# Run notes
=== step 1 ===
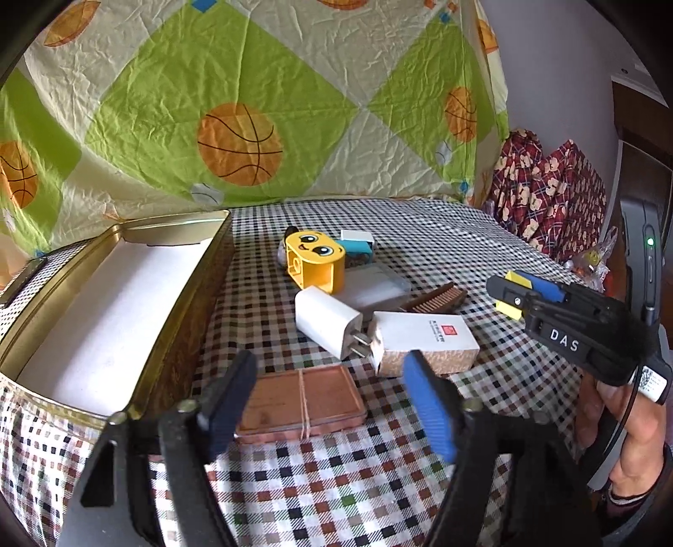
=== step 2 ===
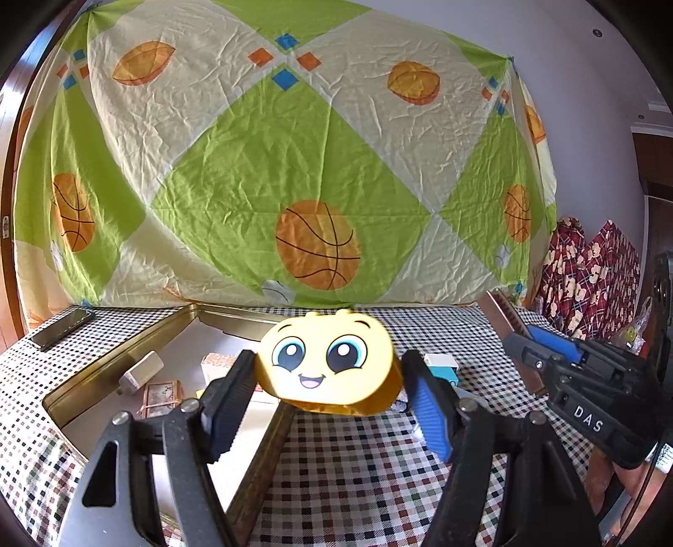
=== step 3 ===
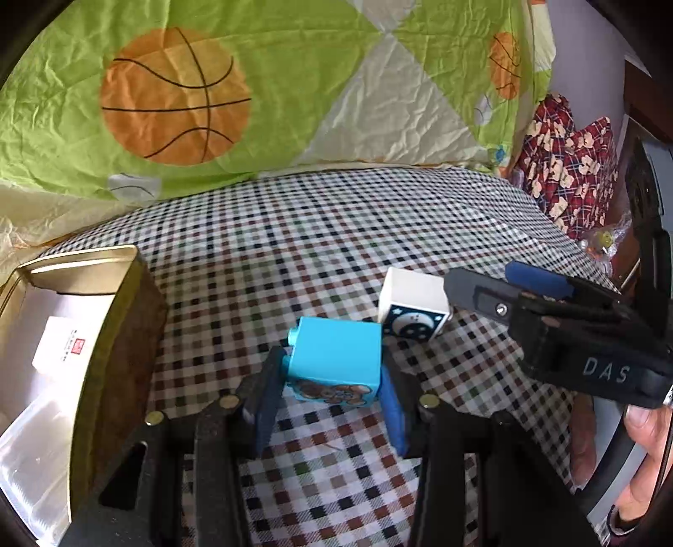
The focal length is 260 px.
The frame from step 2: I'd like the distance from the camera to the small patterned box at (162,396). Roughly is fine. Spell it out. Nineteen centimetres.
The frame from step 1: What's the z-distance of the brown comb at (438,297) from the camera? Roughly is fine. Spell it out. Twenty-four centimetres.
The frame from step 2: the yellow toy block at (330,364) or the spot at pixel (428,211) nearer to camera The yellow toy block at (330,364).
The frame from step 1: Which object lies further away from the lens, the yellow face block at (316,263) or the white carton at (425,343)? The yellow face block.
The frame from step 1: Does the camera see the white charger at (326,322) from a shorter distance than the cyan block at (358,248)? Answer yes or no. Yes.
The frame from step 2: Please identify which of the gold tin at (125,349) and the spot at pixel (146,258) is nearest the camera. The gold tin at (125,349).
